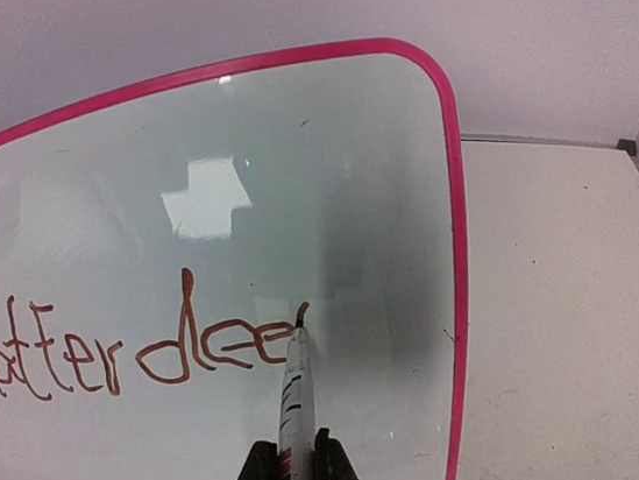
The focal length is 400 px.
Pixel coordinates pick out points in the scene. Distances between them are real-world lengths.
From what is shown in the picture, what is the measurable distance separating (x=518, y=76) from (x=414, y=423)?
17.19 inches

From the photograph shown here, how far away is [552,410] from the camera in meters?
0.263

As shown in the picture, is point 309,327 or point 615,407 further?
point 615,407

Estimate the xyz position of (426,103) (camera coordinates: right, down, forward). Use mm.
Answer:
(39, -49, 135)

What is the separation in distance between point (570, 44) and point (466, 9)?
5.60 inches

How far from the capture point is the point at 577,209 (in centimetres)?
38.5

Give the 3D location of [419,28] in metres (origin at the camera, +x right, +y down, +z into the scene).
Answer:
(0.116, -0.239, 0.404)

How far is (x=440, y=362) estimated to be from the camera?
16.5 cm

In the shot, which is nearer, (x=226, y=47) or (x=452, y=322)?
(x=452, y=322)

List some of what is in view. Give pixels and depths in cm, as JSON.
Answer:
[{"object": "marker", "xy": [293, 396], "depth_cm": 11.3}]

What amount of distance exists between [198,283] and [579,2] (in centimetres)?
48.8

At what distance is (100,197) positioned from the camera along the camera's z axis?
13.8 cm

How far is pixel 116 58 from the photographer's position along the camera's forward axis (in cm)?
44.8

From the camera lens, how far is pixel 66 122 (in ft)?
0.422

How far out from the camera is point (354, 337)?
15.9 cm

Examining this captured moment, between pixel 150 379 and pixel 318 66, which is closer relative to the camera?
pixel 318 66

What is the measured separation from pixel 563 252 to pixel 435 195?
293 mm

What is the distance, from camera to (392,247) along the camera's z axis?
15.0 cm
